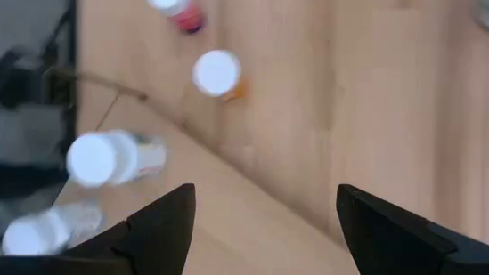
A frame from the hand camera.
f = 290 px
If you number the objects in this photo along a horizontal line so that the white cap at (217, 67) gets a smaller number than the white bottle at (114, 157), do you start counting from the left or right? Right
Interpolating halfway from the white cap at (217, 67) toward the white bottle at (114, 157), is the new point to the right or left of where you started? Left
